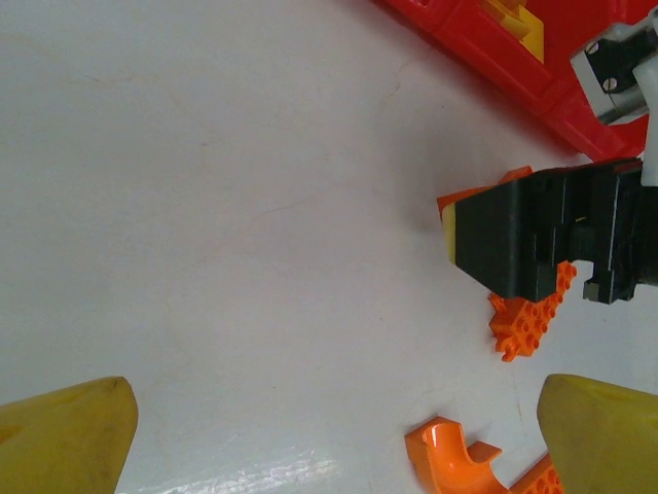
Operator: So how far away from us is the point at (x=98, y=187) in this picture?
Robot: about 171 mm
Operator: The point at (x=335, y=344) or the point at (x=616, y=306): which one is farther away from the camera?
Robot: the point at (x=616, y=306)
Operator: How far away from the viewer does the point at (x=13, y=343) sit?
Robot: about 151 mm
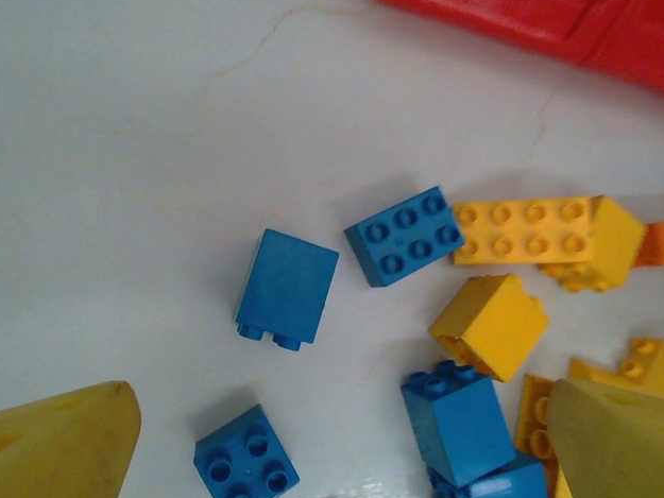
Operator: So how far away from us is the point at (x=492, y=172) in this picture?
Robot: about 231 mm
Operator: How far away from the viewer does the point at (x=48, y=335) sit?
Robot: about 167 mm
